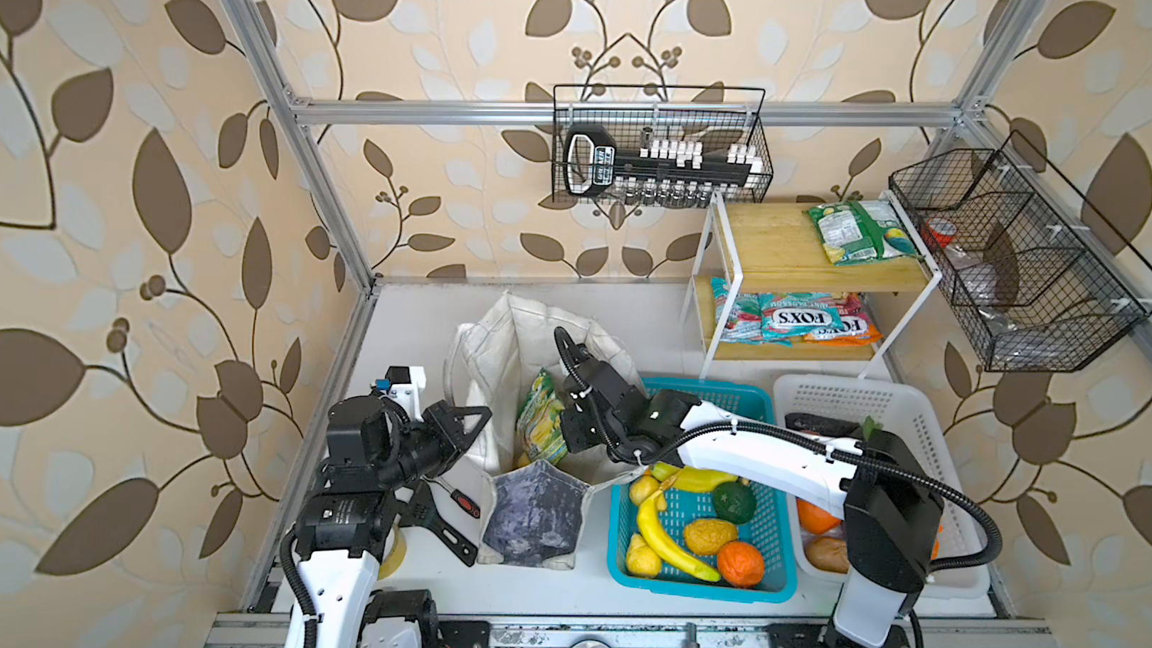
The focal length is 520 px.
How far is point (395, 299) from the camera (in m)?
1.220
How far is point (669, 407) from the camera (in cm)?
60.6
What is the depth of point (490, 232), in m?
1.158
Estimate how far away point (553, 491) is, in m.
0.703
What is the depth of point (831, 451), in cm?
48.2
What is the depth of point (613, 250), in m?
1.203
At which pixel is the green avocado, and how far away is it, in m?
(734, 501), 0.831 m
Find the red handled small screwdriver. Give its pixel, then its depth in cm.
(458, 497), 89.0 cm
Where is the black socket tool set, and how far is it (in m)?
(666, 173), 0.851 m
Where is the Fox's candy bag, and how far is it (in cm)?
(792, 319), 88.2 cm
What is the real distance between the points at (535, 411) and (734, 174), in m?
0.505
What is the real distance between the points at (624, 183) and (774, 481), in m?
0.547
